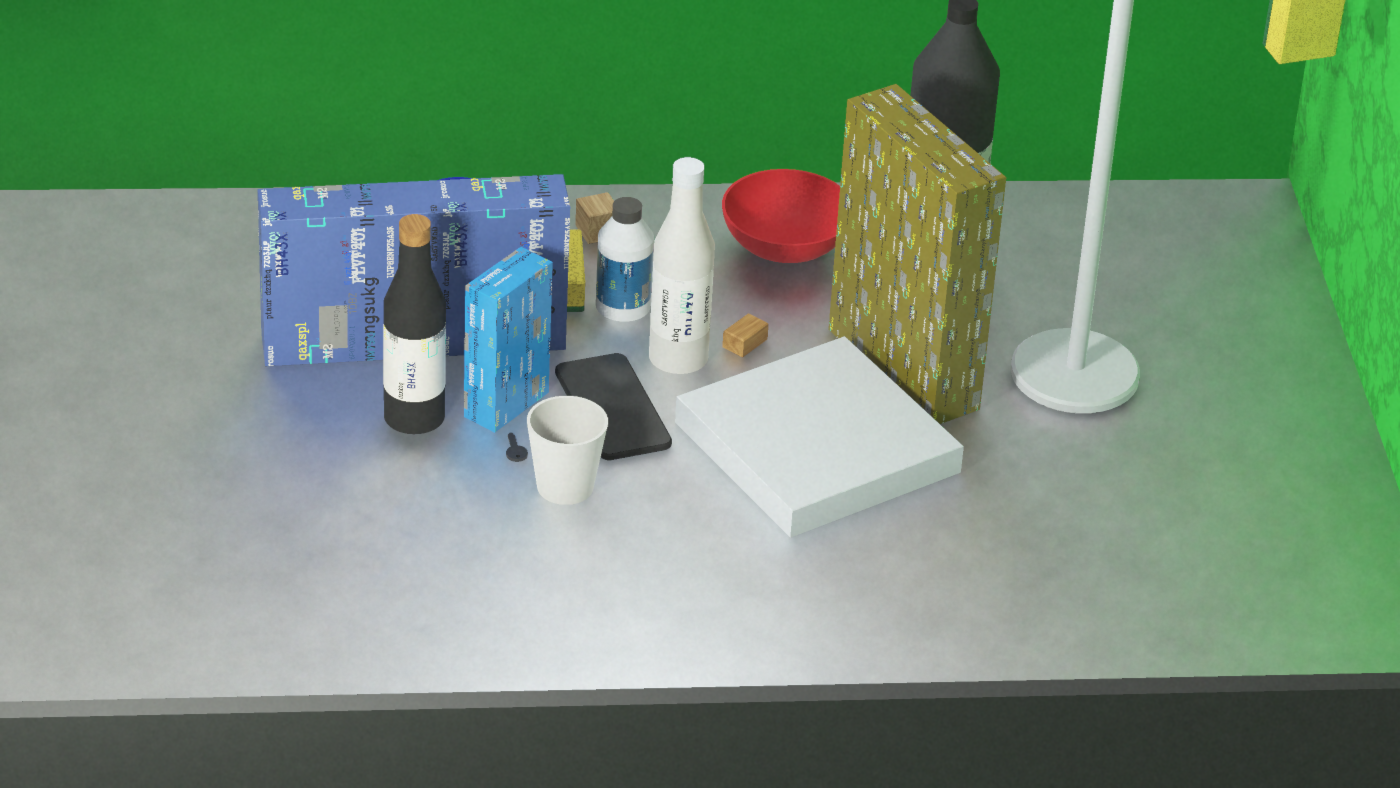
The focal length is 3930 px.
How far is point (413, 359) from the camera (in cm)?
378.2
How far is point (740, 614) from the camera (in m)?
3.649
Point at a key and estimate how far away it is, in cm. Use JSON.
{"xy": [515, 450], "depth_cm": 382.0}
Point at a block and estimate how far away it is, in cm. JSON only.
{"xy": [745, 335], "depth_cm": 395.3}
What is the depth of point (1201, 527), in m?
3.781
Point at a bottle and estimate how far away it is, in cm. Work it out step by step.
Pixel: (682, 277)
Endpoints: (653, 264), (713, 267)
Apparent size = √((713 − 653)² + (267 − 264)²) = 60 px
Physical size ≈ 5.9 cm
Depth = focal length × physical size ÷ apparent size = 3930 × 5.9 ÷ 60 = 386.4 cm
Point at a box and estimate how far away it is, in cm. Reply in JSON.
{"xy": [357, 256], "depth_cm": 384.8}
